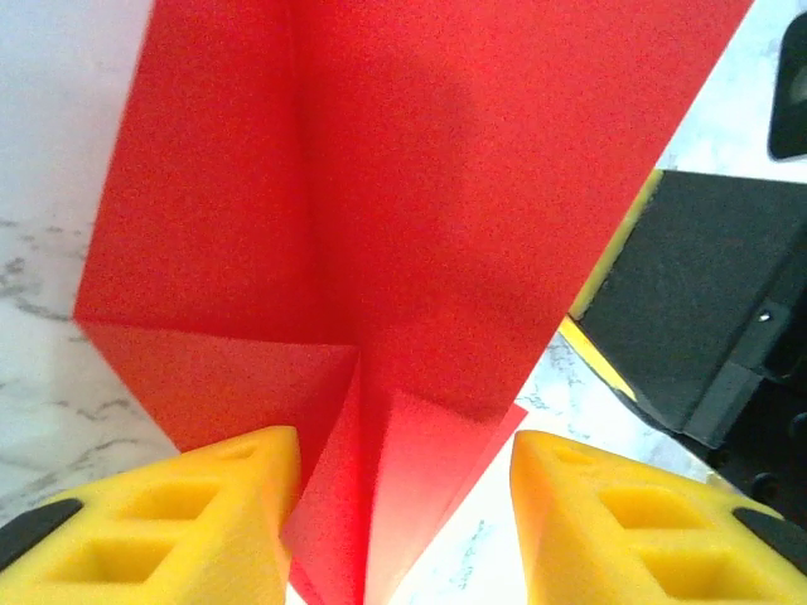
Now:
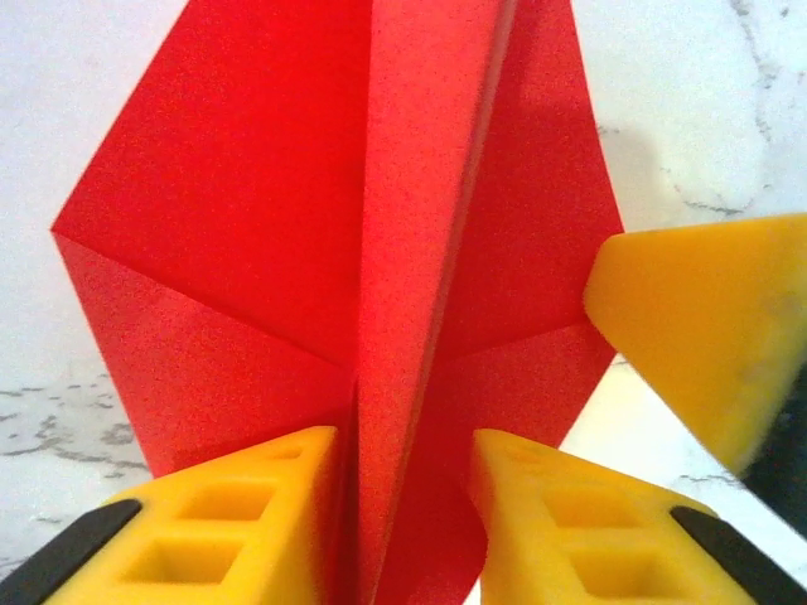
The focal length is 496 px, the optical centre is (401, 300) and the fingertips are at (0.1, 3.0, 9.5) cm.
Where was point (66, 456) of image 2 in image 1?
[28, 310]
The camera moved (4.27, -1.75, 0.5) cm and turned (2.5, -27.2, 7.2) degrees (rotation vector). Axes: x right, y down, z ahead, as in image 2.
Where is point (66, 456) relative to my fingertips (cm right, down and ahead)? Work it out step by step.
In image 1: (28, 310)
Lens distortion: small
Without the rotation = (28, 310) rotated by (-2.5, 27.2, -7.2) degrees = (319, 353)
Parallax in x = 319 - 66 = 253 px
Pixels from centre = 319 - 401 = -82 px
Depth = (focal length * move right - pixels from centre * move ahead) / parallax = (496 * 4.27 - (-82) * 0.5) / 253 = (2117.92 - (-41)) / 253 = 2158.92 / 253 = 8.5 cm
Right of the camera = (x - centre x) * depth / focal length = (66 - 401) * 8.5 / 496 = -5.7 cm
Down from the camera = (y - centre y) * depth / focal length = (456 - 300) * 8.5 / 496 = 2.7 cm
Offset = (right, down, depth) - fingertips = (-5.7, 2.7, 8.5) - (0.1, 3.0, 9.5) = (-5.8, -0.3, -1.0) cm
Would the fingertips close on that exact spot? no
